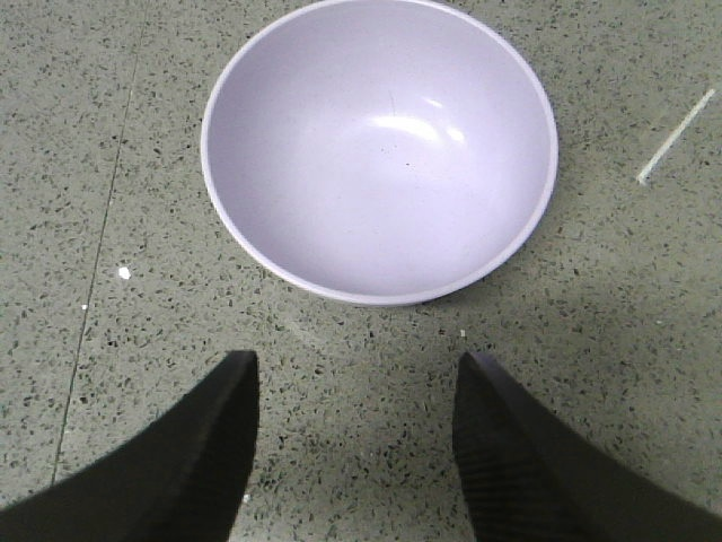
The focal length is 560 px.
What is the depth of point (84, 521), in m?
0.06
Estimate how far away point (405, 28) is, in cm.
24.3
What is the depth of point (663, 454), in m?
0.23
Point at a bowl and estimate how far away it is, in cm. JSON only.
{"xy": [379, 134], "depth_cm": 26.5}
